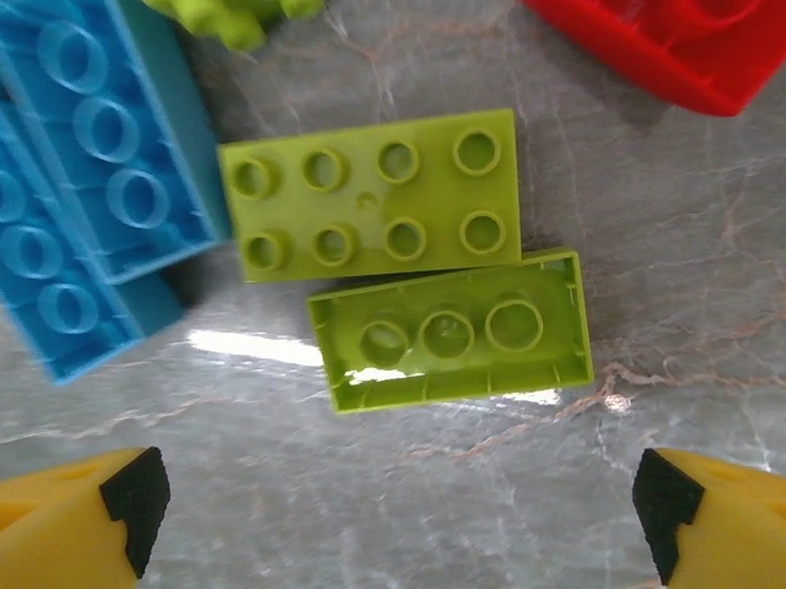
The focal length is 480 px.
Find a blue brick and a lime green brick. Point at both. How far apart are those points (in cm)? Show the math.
Blue brick: pixel (96, 76), depth ≈ 10.5 cm
Lime green brick: pixel (413, 195), depth ≈ 10.1 cm
Gap across the image ≈ 7.5 cm
Depth gap = 10.5 − 10.1 = 0.4 cm
Straight-line distance = √(gap across the image² + depth gap²) = √(7.5² + 0.4²) = 7.5 cm
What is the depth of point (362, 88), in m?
0.116
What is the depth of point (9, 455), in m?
0.164
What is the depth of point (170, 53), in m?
0.107
